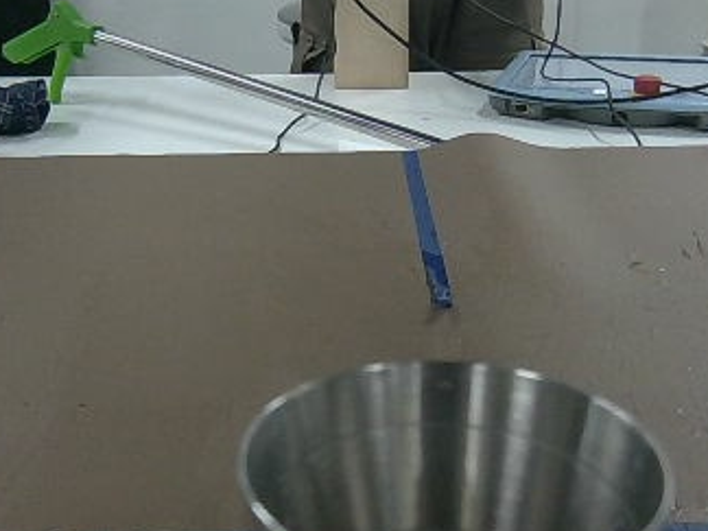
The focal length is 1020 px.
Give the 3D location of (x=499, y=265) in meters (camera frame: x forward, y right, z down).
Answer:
(0.503, 0.072, 0.000)

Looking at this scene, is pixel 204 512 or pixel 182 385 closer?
pixel 204 512

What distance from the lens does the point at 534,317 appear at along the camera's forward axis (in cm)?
45.0

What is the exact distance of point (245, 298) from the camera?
1.558ft

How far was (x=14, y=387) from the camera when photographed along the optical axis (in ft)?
1.32

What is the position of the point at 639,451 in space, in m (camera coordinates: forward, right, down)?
(0.204, 0.057, 0.037)

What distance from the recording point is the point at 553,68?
3.999 feet

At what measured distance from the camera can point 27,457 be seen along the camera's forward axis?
1.175ft

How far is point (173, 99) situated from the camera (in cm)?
124.2

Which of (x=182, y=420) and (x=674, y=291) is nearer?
(x=182, y=420)

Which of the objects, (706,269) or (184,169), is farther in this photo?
(184,169)

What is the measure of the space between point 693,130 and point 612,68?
17.0cm

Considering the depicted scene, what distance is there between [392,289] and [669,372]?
0.14m

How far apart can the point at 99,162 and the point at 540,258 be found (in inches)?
12.26

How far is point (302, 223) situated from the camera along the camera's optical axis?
558mm

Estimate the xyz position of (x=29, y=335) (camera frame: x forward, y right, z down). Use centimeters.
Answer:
(44.4, -14.1, 3.0)

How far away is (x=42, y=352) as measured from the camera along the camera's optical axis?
429 mm

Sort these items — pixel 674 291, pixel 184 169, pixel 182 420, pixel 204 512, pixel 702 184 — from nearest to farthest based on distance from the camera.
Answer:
pixel 204 512, pixel 182 420, pixel 674 291, pixel 702 184, pixel 184 169

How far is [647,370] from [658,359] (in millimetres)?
10

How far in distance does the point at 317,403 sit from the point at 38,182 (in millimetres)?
459

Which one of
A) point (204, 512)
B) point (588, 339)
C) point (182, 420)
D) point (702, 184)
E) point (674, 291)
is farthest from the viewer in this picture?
point (702, 184)

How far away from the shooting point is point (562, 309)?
457 mm

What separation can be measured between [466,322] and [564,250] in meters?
0.10
